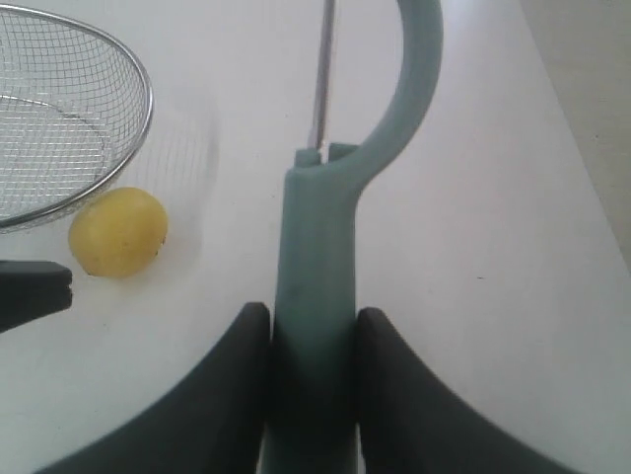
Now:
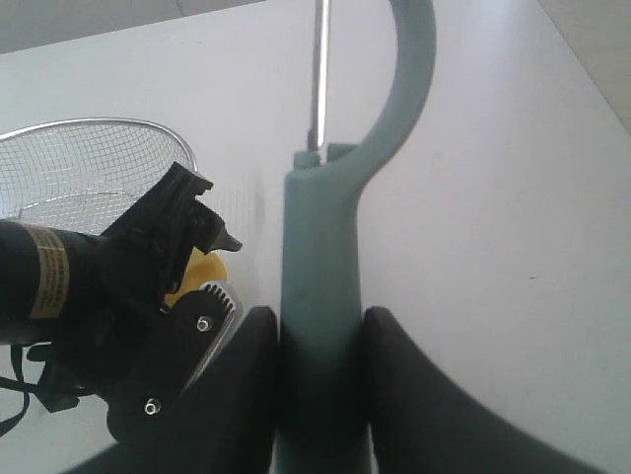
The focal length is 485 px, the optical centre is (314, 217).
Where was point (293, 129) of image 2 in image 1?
[259, 76]
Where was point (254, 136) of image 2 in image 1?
[215, 74]
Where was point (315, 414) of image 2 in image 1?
moved
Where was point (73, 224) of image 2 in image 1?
out of view
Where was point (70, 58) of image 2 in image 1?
out of view
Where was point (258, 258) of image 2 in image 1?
[206, 210]
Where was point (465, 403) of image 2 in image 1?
on the gripper
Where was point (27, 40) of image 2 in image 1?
out of view
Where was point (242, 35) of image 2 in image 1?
out of view
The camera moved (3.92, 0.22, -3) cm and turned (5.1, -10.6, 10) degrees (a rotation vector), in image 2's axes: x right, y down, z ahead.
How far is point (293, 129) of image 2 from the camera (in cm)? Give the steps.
Same point in image 1: (259, 76)
Lens distortion: small
Without the rotation = (259, 76) rotated by (-5.1, 10.6, -10) degrees = (330, 126)
Parallax in x = 330 - 293 = 37 px
Pixels from centre = 330 - 314 = 16 px
Depth = (focal length × move right - pixels from centre × move ahead) / parallax = (485 × 3.92 - 16 × (-3)) / 37 = (1901.2 - (-48)) / 37 = 1949.2 / 37 = 52.7 cm
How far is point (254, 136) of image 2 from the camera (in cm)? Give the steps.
Same point in image 1: (215, 74)
Lens distortion: small
Without the rotation = (215, 74) rotated by (-5.1, 10.6, -10) degrees = (288, 133)
Parallax in x = 288 - 254 = 34 px
Pixels from centre = 288 - 314 = -26 px
Depth = (focal length × move right - pixels from centre × move ahead) / parallax = (485 × 3.92 - (-26) × (-3)) / 34 = (1901.2 - 78) / 34 = 1823.2 / 34 = 53.6 cm
